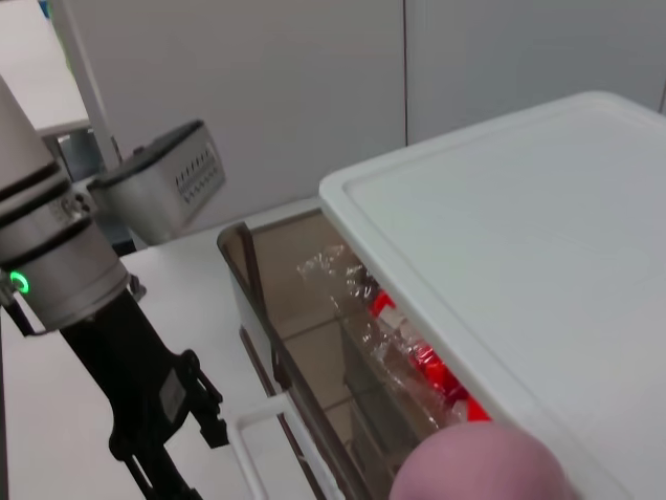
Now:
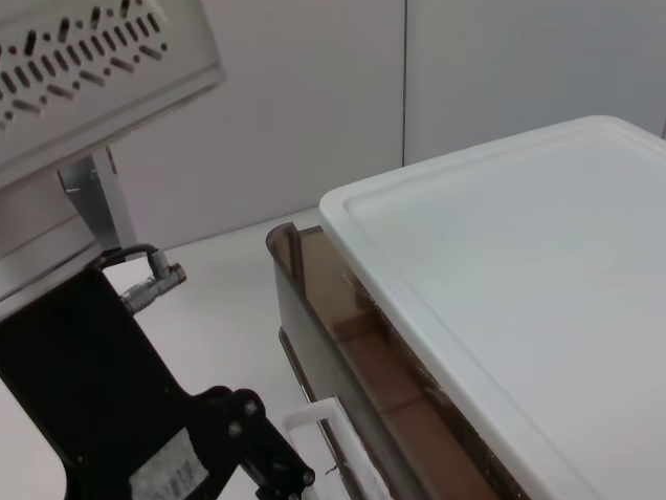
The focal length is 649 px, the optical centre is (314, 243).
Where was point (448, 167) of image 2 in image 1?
[445, 147]
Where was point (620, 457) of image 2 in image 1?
[614, 419]
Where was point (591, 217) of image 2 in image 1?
[585, 191]
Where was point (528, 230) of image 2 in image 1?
[523, 205]
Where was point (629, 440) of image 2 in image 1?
[623, 403]
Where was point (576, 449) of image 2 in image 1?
[571, 413]
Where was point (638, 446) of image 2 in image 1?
[631, 408]
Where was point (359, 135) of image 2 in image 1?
[358, 119]
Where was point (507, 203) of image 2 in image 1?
[502, 180]
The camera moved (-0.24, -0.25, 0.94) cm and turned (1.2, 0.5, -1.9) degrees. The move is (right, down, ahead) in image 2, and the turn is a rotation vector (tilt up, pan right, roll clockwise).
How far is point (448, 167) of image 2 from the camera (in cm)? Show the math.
In image 1: (445, 147)
Lens distortion: small
Corrected for the turn = (445, 147) rotated by (-1.2, -0.5, 1.9) degrees = (442, 165)
Parallax in x = 442 - 448 = -6 px, too small to triangulate
Depth by eye ≈ 40.7 cm
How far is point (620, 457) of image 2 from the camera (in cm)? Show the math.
In image 1: (614, 419)
Lens distortion: small
Corrected for the turn = (614, 419) rotated by (-1.2, -0.5, 1.9) degrees = (603, 443)
Parallax in x = 603 - 620 = -17 px
Pixels from centre = 603 - 314 = 289 px
Depth = (focal length · move right - pixels from centre · move ahead) / parallax = (649 · (-0.24) - 289 · 0.94) / (-17) = (-155.76 - 271.66) / (-17) = -427.42 / (-17) = 25.1 cm
